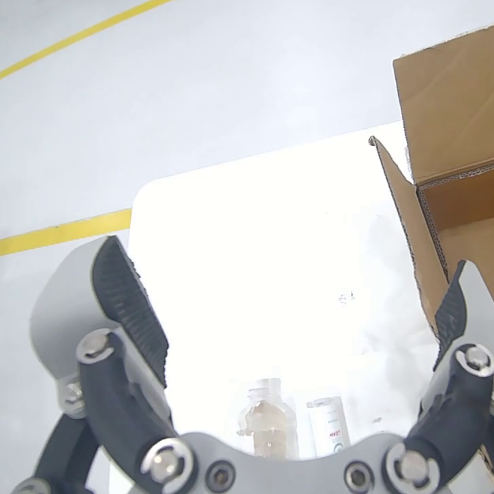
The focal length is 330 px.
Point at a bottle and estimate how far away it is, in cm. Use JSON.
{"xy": [266, 423], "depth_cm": 46.4}
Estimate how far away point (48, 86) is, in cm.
195.8
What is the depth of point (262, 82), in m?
1.462
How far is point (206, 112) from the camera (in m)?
1.505
